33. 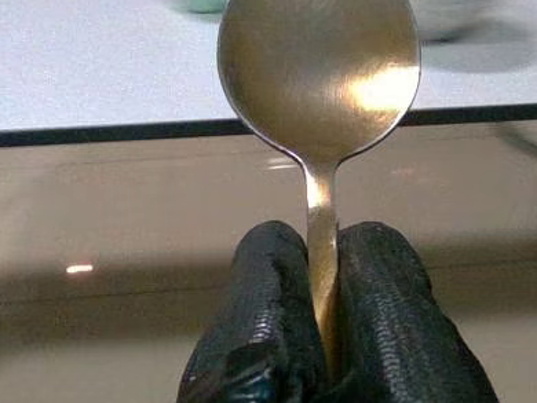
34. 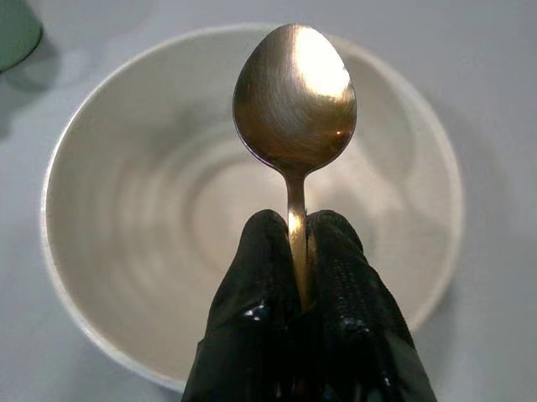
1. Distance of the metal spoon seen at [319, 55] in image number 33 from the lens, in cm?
Roughly 12 cm
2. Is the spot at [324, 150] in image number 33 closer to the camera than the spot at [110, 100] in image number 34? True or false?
True
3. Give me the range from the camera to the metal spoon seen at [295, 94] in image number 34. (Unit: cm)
Roughly 11 cm
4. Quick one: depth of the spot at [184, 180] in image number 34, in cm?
Roughly 18 cm
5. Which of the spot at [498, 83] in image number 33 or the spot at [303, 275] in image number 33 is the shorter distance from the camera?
The spot at [303, 275] in image number 33
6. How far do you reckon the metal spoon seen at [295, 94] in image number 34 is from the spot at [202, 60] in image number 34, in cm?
Roughly 7 cm
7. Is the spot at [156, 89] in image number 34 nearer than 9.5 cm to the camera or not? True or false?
False
